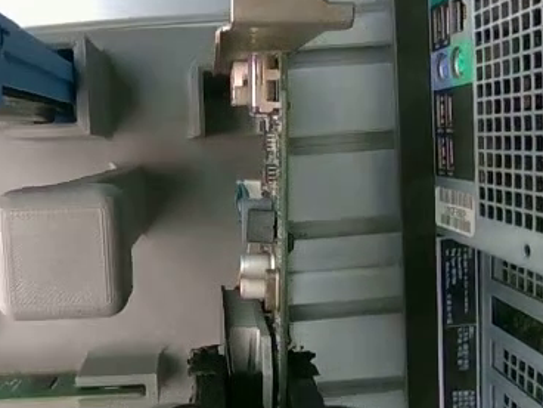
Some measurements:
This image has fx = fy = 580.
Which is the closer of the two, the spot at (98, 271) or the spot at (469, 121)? The spot at (98, 271).
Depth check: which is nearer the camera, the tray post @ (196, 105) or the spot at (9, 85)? The spot at (9, 85).
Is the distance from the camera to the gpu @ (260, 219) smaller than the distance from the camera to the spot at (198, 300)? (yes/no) Yes.
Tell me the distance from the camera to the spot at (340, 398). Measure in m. About 0.287m.
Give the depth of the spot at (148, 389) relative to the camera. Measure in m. About 0.245m.
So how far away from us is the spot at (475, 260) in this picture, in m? About 0.270m.
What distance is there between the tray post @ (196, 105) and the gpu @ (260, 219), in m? About 0.092m.
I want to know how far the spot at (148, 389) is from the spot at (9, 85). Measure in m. About 0.149m.
